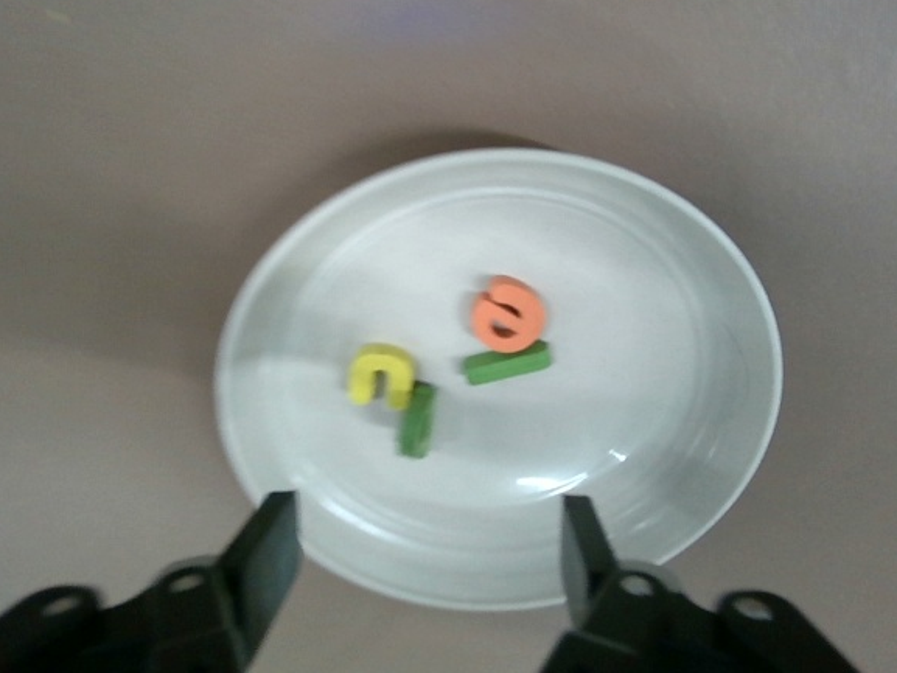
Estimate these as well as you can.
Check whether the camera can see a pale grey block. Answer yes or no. no
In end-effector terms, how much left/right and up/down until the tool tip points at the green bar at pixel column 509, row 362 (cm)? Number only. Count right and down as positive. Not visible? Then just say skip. [2.5, -3.0]
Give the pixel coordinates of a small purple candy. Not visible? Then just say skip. skip
